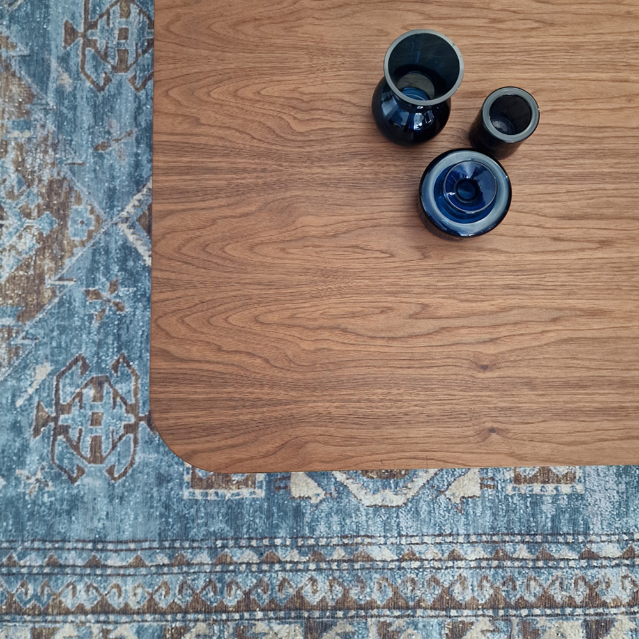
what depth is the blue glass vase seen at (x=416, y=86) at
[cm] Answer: 121.0
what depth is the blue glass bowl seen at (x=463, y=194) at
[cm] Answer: 121.3
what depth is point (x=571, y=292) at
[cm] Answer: 125.6
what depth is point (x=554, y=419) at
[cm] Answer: 124.0
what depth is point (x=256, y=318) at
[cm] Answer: 124.2
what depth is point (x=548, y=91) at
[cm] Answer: 127.6
